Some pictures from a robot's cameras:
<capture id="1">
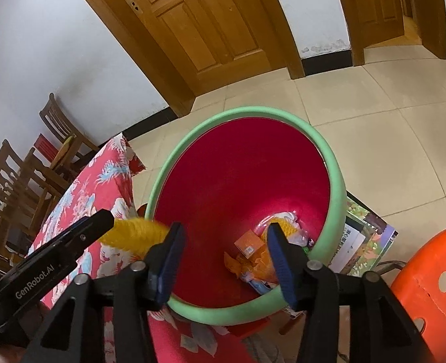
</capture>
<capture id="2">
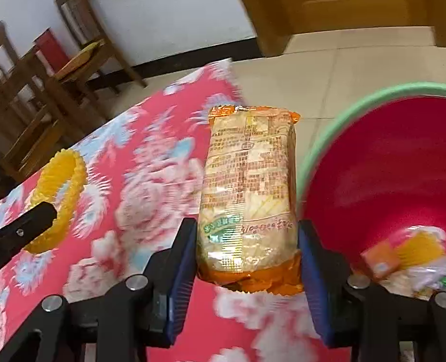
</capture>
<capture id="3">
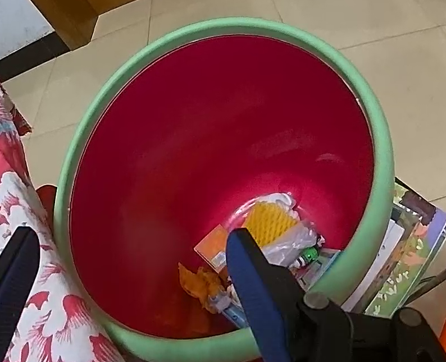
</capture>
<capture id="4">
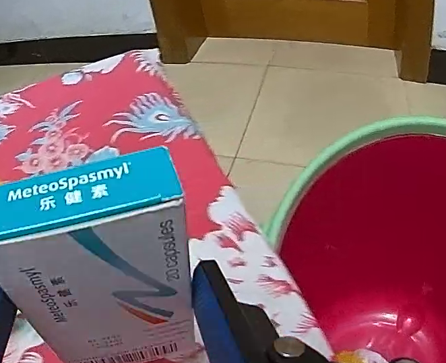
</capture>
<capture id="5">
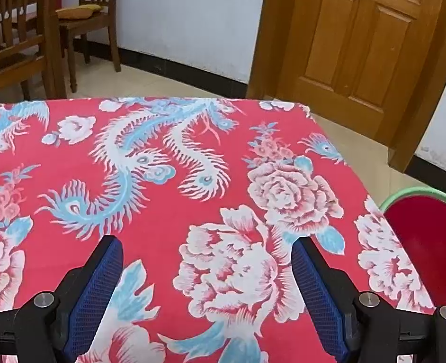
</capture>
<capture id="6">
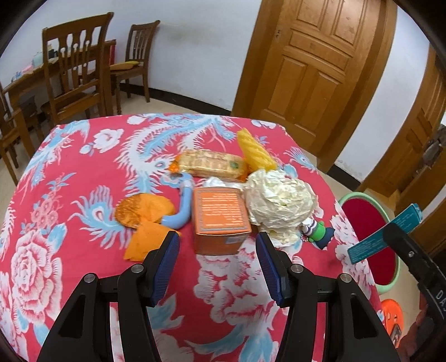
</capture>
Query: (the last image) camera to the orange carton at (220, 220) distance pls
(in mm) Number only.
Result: 137
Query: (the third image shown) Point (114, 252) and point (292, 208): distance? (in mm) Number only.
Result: 216
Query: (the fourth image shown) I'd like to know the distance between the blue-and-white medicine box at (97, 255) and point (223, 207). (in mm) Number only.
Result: 172
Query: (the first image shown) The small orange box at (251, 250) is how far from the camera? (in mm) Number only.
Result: 363
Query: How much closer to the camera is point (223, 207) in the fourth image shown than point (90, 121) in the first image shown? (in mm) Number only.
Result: 1308
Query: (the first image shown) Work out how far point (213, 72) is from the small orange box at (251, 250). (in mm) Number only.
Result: 1386
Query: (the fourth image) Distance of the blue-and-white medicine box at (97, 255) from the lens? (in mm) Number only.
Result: 91
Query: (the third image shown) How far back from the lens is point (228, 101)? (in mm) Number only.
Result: 316
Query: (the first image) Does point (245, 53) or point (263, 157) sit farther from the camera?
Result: point (245, 53)
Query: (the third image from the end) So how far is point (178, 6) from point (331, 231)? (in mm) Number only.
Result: 1271
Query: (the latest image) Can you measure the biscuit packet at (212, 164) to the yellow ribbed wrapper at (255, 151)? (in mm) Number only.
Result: 67
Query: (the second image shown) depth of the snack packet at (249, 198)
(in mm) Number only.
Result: 117
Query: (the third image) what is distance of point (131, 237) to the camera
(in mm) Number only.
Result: 323
